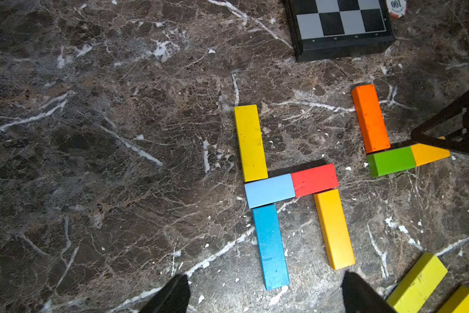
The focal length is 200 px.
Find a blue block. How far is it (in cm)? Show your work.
Pixel: (270, 243)
Endpoints: (259, 249), (282, 245)
Size in the image = √((282 - 259)² + (249 - 245)²) = 23 px
Physical size ≈ 2.9 cm
Distance = focal length · physical size / size in the image = 200 · 2.9 / 23 = 25.2 cm
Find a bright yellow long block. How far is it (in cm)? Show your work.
Pixel: (253, 156)
Endpoints: (245, 106), (256, 180)
Size in the image = √((256 - 245)² + (180 - 106)²) = 75 px
Physical size ≈ 9.0 cm
Distance = focal length · physical size / size in the image = 200 · 9.0 / 75 = 24.0 cm
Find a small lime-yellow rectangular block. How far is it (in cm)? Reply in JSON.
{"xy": [408, 297], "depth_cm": 25.3}
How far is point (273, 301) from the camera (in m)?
0.242
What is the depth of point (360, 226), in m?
0.270
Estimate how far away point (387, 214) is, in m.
0.277
